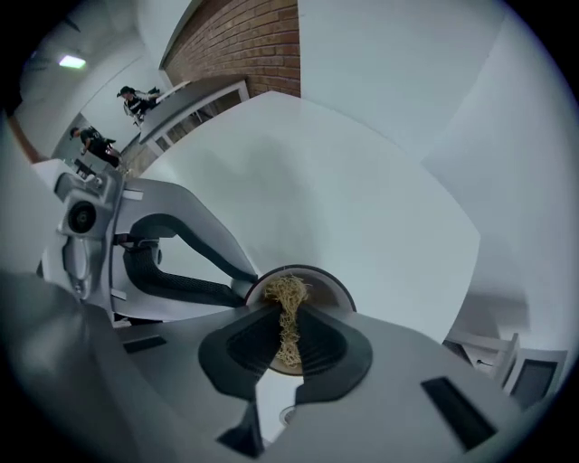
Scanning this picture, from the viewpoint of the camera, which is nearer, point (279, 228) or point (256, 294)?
point (256, 294)

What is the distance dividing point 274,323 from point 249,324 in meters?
0.032

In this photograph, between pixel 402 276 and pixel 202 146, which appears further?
pixel 202 146

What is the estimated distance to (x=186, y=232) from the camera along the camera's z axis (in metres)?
0.075

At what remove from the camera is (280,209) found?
0.711ft

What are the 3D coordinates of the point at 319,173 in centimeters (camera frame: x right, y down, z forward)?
(5.4, -10.6, 23.5)

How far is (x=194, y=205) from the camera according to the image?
0.253 feet

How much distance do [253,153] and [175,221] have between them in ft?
0.820

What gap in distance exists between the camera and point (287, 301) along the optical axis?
9.6 centimetres

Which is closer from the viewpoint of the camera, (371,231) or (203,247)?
(203,247)

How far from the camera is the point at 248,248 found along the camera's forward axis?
0.657 ft

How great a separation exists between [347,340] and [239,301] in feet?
0.256

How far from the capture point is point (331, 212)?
8.25 inches

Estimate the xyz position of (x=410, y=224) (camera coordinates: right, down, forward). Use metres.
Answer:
(0.209, -0.011, 0.193)

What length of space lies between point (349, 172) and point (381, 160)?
90 millimetres

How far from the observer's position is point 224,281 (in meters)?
0.183

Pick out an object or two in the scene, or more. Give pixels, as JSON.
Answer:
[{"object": "small white cup", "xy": [318, 278]}]

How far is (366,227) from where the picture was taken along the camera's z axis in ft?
0.650
